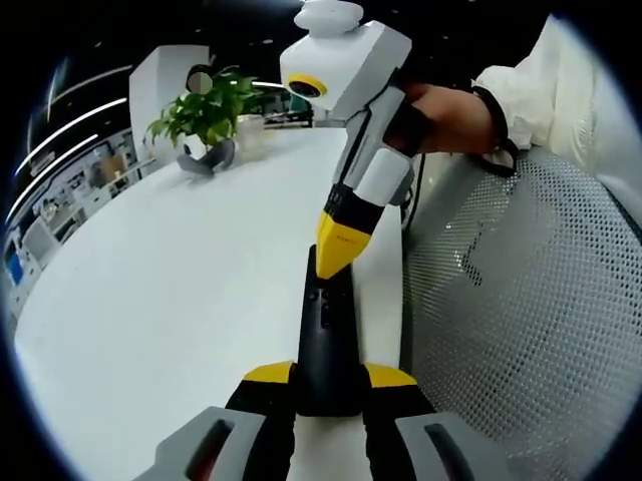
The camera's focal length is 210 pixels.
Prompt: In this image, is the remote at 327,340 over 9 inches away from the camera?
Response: no

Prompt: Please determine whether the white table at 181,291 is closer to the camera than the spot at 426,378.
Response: no

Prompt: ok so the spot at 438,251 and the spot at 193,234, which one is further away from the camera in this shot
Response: the spot at 193,234

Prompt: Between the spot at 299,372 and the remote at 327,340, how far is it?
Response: 1.0 inches

